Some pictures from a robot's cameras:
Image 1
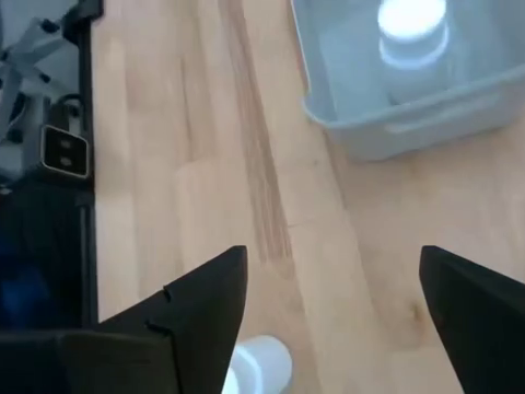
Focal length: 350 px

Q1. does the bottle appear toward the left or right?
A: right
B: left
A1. A: right

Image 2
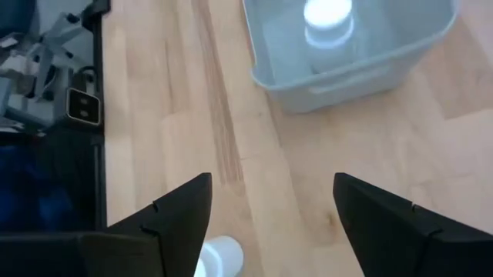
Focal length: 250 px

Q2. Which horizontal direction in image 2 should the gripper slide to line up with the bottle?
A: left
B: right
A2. B: right

